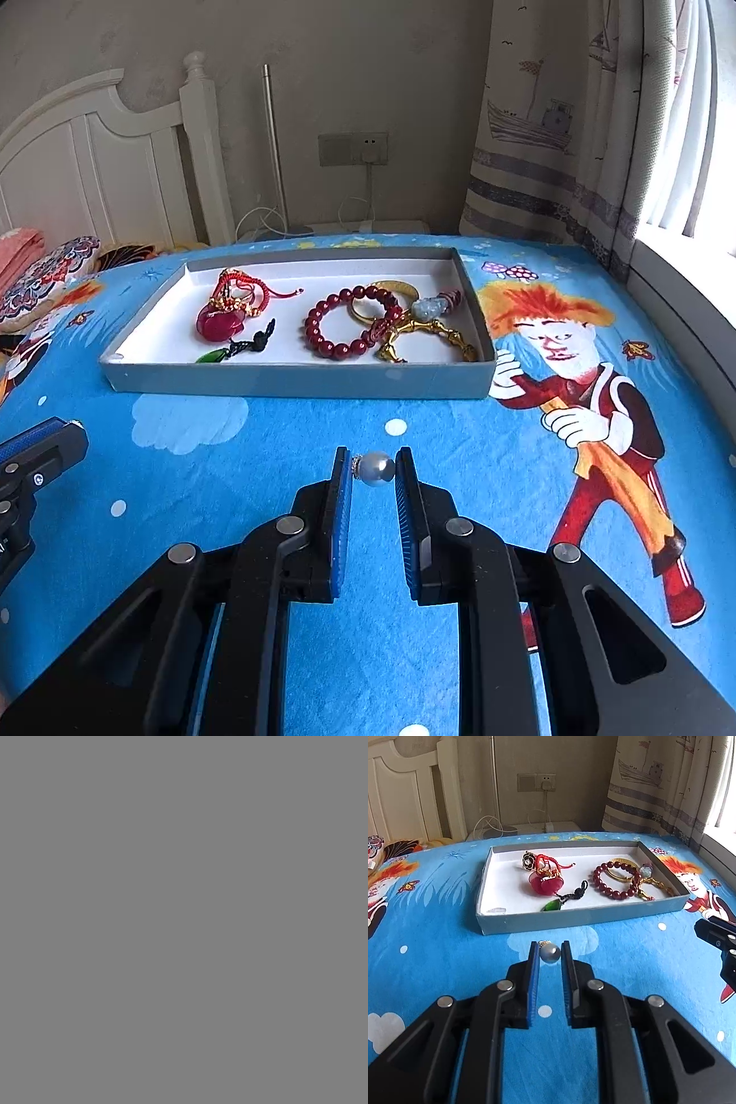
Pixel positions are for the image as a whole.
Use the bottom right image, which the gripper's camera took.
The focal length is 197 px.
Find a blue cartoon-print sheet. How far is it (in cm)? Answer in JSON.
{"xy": [430, 945], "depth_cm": 20.5}
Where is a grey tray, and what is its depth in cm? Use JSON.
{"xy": [583, 913], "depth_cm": 21.6}
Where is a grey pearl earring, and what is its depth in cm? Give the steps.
Position in the image: (550, 954)
Endpoints: (549, 941), (549, 964)
Size in pixels = 964 − 941 = 23 px
Actual size ≈ 1.5 cm
Distance = focal length × actual size / size in pixels = 197 × 1.5 / 23 = 12.8 cm
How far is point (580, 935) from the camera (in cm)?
22.2
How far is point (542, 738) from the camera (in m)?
0.632
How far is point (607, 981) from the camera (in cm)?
17.9
